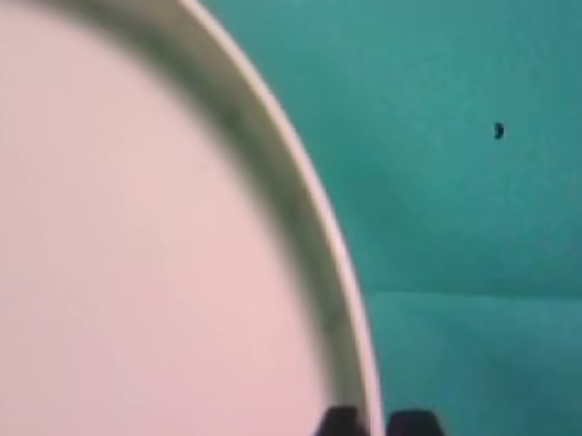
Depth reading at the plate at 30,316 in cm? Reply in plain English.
The range from the camera to the plate at 30,316 is 13.8 cm.
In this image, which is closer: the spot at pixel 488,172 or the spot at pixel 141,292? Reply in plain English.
Between the spot at pixel 141,292 and the spot at pixel 488,172, the nearer to the camera turns out to be the spot at pixel 141,292.
